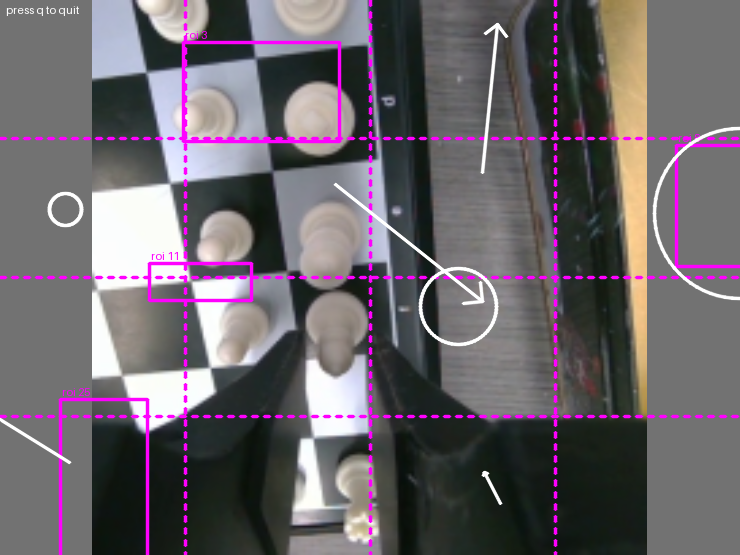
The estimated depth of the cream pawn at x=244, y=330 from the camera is 15 centimetres.
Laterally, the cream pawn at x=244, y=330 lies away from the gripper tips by 3 centimetres to the left.
